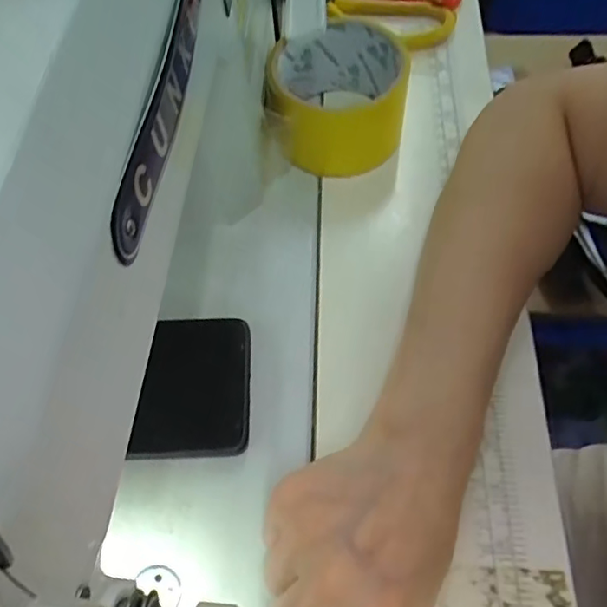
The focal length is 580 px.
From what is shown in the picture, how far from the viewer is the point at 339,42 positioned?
377 mm

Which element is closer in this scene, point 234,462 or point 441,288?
point 234,462

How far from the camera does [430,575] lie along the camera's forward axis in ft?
0.756

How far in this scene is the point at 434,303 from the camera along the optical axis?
12.48 inches

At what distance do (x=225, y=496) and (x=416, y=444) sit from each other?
0.327 ft

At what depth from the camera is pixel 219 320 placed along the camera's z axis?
0.324 meters

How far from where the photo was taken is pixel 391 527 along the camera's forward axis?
0.231 m

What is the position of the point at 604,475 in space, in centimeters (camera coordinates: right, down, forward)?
(24.1, 13.8, 46.3)

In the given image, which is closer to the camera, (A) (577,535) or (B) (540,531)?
(B) (540,531)

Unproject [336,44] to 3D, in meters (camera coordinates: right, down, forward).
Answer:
(0.022, -0.170, 0.379)

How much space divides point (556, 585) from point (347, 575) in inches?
4.46

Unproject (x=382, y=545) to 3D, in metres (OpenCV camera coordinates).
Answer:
(0.031, 0.094, 0.225)

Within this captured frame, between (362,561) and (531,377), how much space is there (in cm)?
14.6

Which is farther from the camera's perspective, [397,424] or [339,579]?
[397,424]

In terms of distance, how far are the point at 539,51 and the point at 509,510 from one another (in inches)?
24.01

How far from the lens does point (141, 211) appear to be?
154mm

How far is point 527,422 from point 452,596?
0.095 meters

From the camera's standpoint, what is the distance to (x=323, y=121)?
0.338 meters

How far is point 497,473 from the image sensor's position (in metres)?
0.288

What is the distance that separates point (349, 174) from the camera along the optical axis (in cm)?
38.1

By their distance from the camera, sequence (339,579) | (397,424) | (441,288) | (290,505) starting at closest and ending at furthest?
(339,579)
(290,505)
(397,424)
(441,288)

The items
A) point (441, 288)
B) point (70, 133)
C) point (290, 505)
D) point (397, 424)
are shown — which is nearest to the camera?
point (70, 133)

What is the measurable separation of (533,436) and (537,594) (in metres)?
0.074
